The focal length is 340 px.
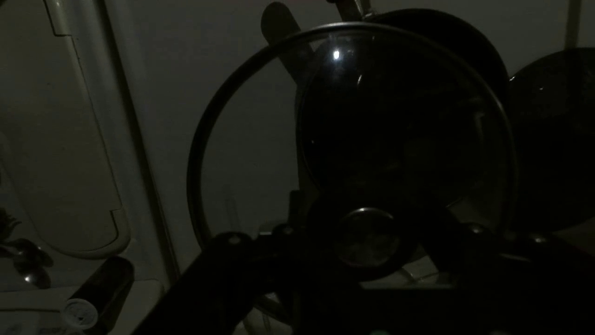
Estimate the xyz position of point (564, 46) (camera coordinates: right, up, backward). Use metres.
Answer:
(0.296, 0.137, -0.383)

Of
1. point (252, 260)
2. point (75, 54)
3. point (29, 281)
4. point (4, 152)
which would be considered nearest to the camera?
point (252, 260)

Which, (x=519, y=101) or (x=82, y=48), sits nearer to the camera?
(x=82, y=48)

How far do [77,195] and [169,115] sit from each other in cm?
15.7

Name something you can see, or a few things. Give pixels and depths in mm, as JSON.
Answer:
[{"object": "dish", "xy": [558, 140], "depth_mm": 411}]

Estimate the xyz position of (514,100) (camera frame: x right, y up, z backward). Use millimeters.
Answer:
(252, 80, -400)

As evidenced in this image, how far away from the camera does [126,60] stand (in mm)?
375

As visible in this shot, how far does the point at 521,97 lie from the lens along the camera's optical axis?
0.40 m

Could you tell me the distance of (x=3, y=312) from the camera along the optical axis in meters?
0.47

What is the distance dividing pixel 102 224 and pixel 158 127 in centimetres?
15.2

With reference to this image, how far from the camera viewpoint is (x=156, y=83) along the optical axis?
0.38 metres

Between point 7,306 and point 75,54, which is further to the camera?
point 7,306

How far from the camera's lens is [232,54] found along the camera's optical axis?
374 mm

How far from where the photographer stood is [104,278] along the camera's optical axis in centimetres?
42.2

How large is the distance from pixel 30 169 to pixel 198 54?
0.24 metres

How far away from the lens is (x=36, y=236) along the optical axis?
1.459 ft

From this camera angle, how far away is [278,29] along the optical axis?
0.36 meters

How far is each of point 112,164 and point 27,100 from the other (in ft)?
0.35
